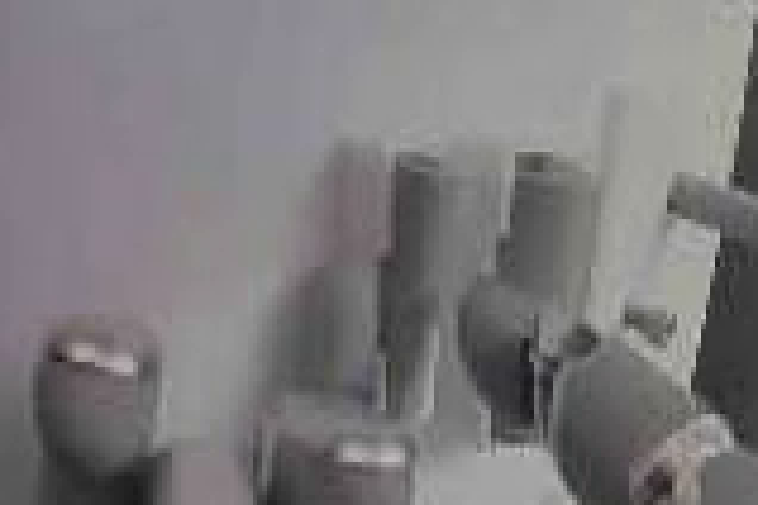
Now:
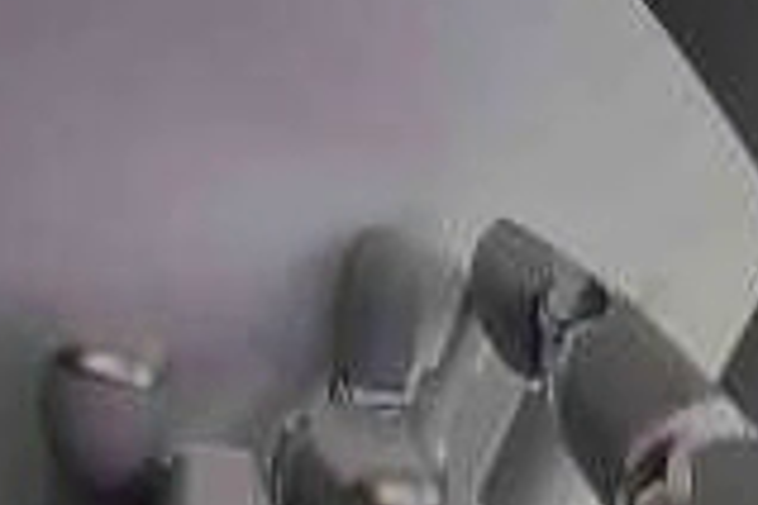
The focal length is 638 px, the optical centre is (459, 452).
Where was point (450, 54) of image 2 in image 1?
out of view
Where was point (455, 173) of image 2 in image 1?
[377, 59]
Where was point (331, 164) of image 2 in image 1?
[250, 97]
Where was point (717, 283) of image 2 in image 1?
[697, 82]
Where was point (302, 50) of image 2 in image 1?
[187, 4]
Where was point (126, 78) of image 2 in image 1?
[35, 99]
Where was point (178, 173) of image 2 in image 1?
[109, 163]
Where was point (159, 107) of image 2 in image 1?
[73, 111]
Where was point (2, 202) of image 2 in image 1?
out of view
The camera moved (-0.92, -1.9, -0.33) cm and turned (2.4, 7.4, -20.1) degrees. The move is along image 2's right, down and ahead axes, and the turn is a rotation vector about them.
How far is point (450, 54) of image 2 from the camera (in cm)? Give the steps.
Same point in image 1: out of view, so can't triangulate
Depth by eye ≈ 11.1 cm
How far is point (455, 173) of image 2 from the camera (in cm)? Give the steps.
Same point in image 1: (377, 59)
Lens distortion: too large to triangulate
Depth by eye ≈ 12.7 cm
